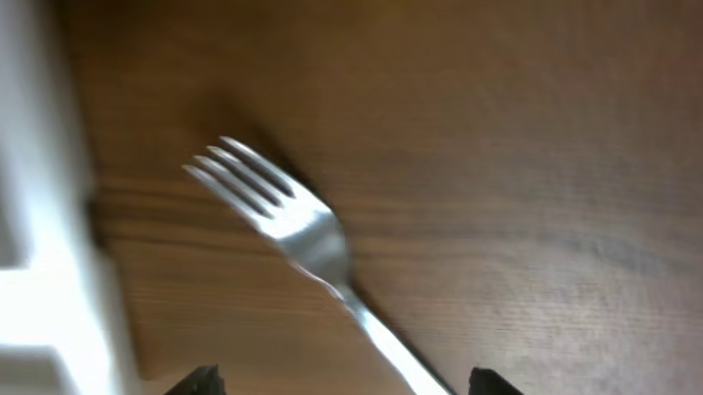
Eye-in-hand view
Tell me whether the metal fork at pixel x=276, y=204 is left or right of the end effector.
left
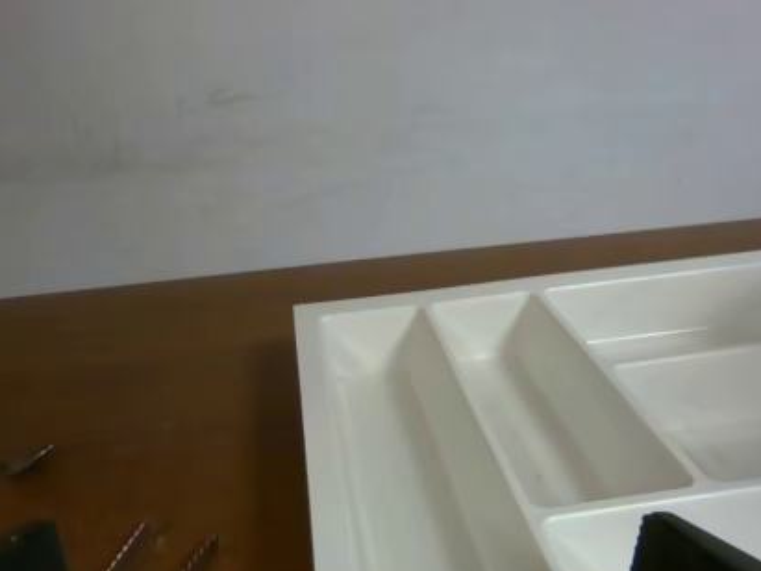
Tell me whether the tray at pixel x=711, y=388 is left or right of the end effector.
right
